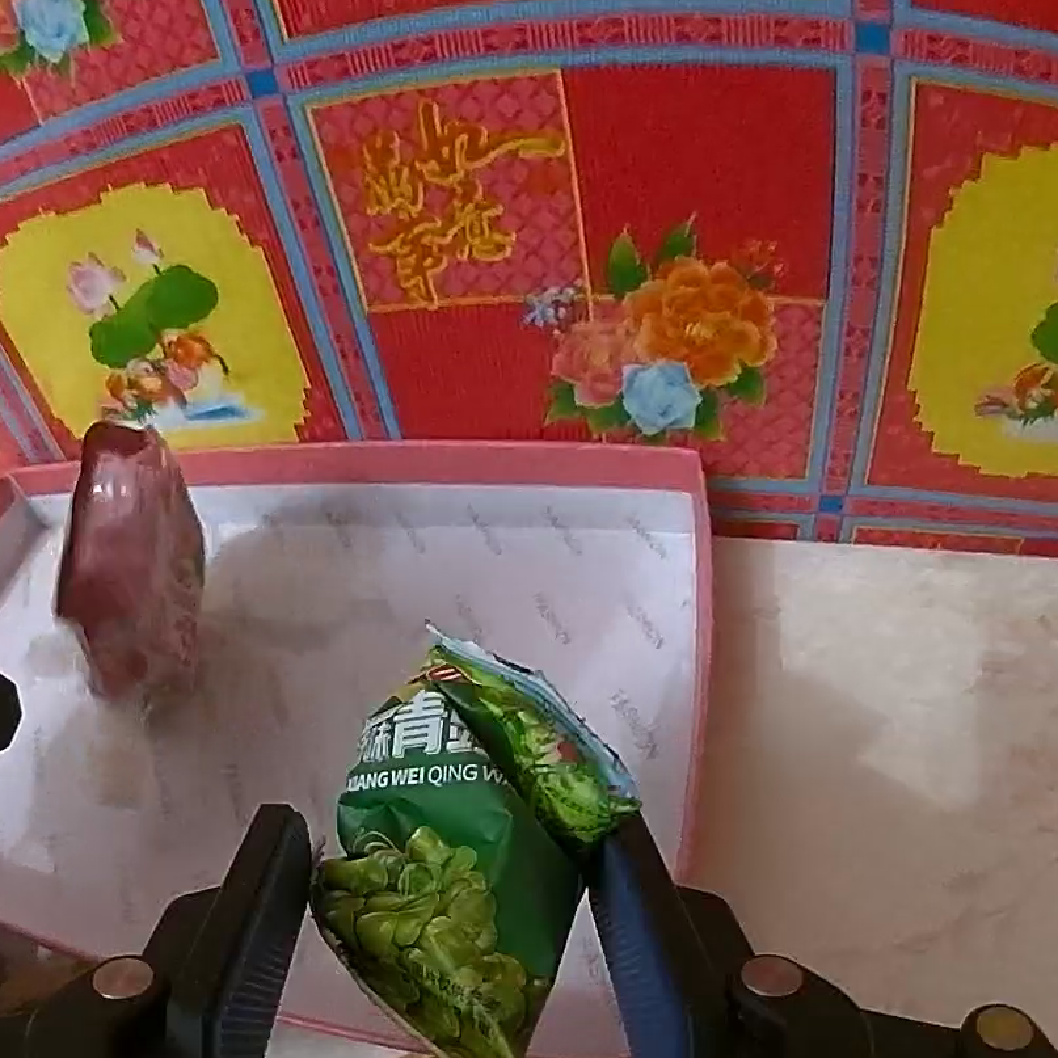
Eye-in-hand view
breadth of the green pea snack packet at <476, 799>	3.5 cm
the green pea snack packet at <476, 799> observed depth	10.1 cm
